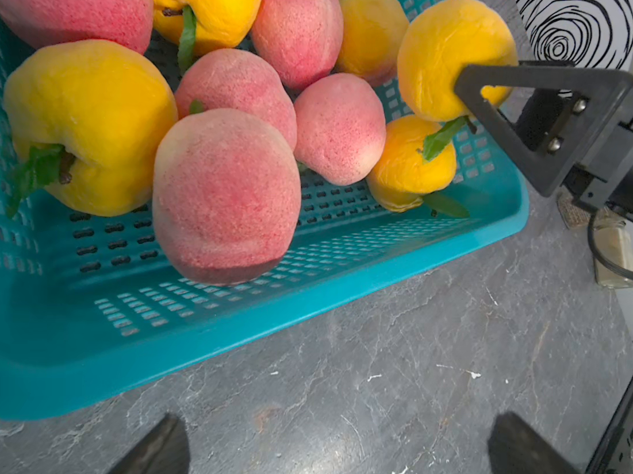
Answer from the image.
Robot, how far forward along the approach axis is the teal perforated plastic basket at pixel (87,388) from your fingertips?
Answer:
Roughly 22 millimetres ahead of the tips.
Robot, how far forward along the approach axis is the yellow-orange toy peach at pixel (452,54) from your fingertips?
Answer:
Roughly 188 millimetres ahead of the tips.
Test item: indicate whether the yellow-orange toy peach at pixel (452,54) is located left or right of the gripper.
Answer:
Right!
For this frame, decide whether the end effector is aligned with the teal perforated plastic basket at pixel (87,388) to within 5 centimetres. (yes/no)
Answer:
no
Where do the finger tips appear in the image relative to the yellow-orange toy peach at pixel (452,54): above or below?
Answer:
The finger tips appear below the yellow-orange toy peach at pixel (452,54) in the image.
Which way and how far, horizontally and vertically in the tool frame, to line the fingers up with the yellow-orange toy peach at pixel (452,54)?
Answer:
It's 70 millimetres to the right and 62 millimetres up in the gripper's frame.
